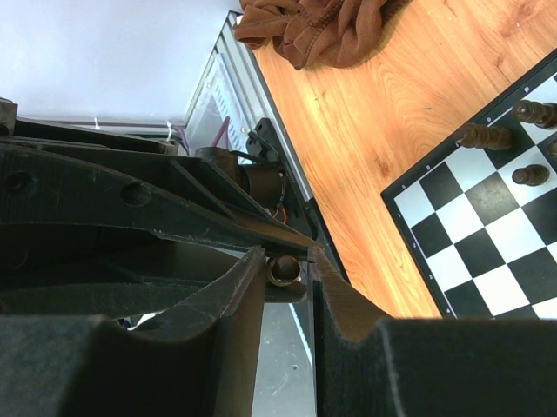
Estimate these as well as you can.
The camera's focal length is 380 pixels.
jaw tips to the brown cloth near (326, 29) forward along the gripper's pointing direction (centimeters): 30.8
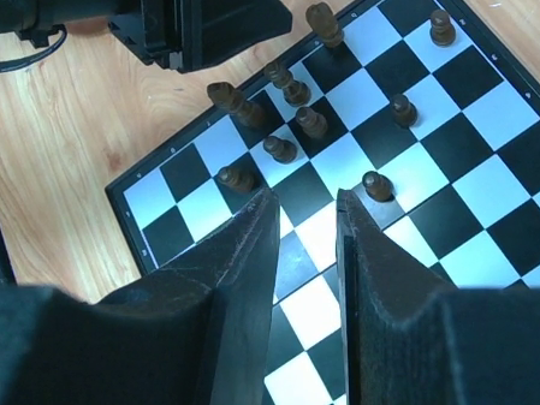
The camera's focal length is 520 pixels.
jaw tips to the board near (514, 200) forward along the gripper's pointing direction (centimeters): 8.0
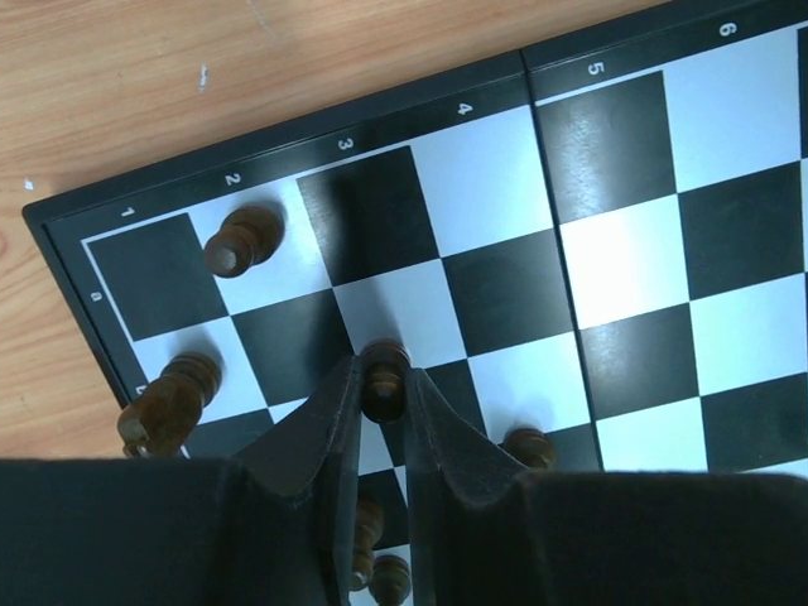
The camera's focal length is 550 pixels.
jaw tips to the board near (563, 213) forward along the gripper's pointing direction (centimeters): 3.2
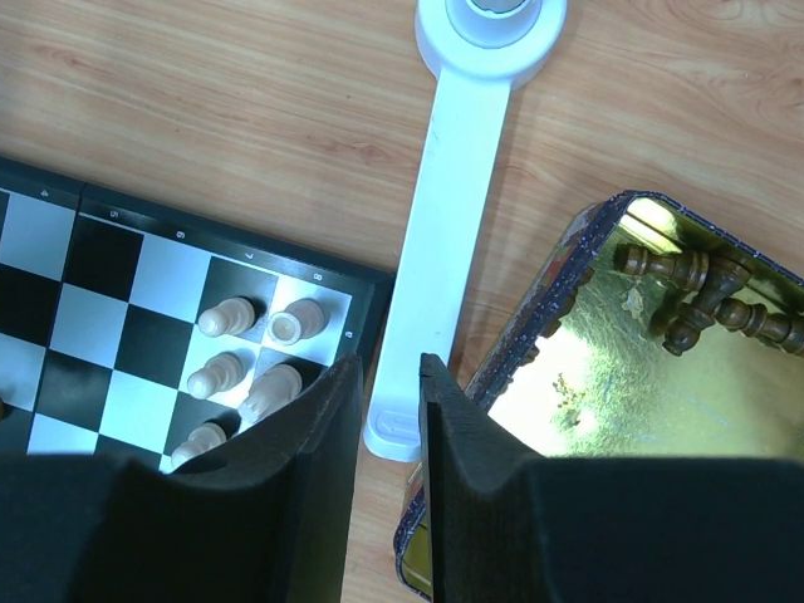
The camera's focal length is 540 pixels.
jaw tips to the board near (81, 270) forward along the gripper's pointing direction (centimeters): 8.2
